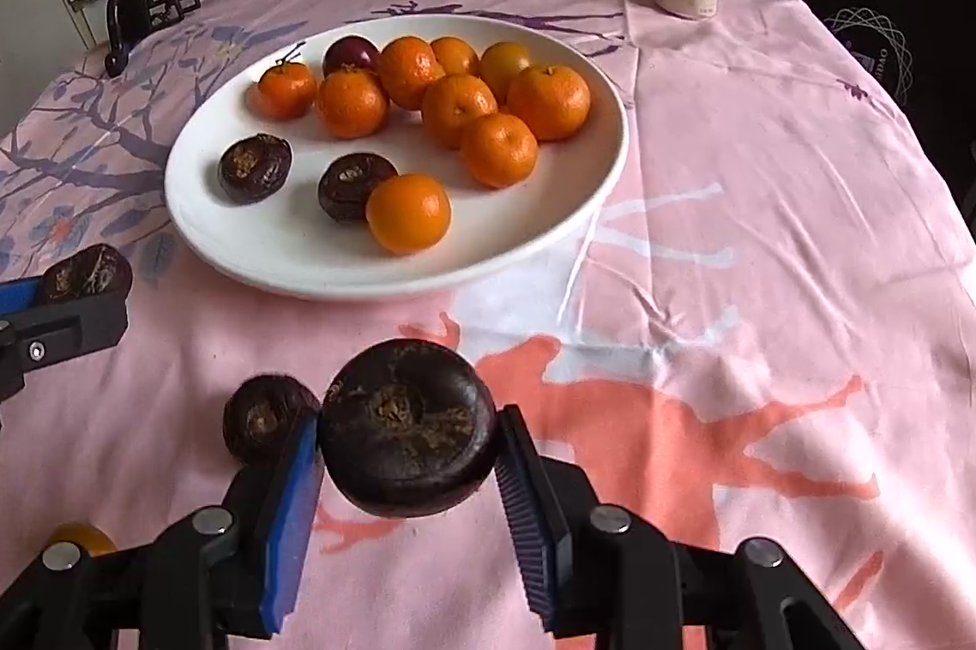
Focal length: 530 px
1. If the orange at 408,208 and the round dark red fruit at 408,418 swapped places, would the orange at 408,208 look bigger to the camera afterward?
yes
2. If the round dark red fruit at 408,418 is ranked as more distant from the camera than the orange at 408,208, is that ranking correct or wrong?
wrong
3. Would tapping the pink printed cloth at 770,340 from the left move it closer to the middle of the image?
no
